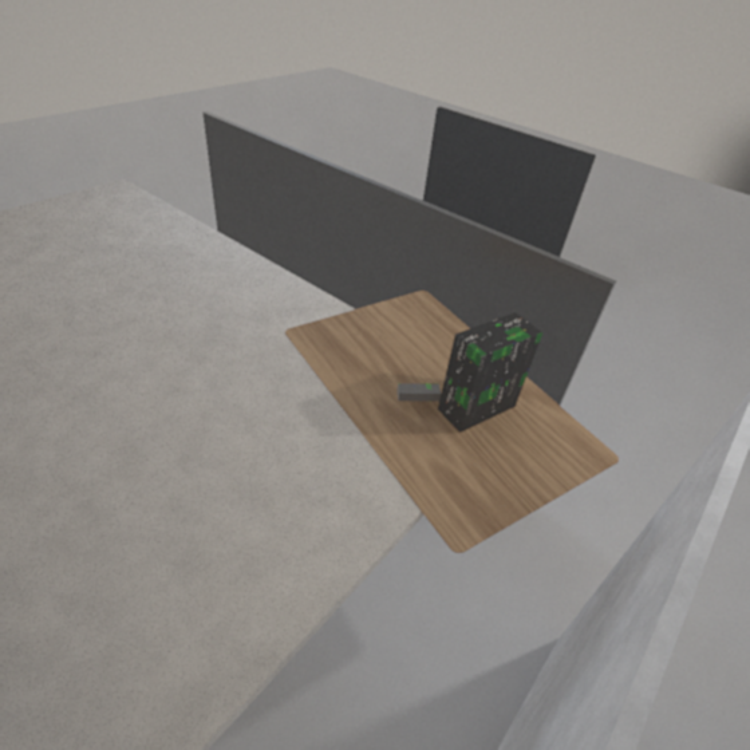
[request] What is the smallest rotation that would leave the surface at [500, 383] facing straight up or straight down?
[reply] around 90 degrees
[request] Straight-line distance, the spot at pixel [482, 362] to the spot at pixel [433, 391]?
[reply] around 0.20 m
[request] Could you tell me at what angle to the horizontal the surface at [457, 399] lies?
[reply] around 90 degrees
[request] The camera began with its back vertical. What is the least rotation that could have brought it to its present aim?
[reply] around 42 degrees
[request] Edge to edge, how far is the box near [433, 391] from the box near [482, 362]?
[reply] around 0.02 m
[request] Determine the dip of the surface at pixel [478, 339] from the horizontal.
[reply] around 0 degrees
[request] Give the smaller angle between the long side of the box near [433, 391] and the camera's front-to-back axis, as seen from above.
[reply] around 82 degrees
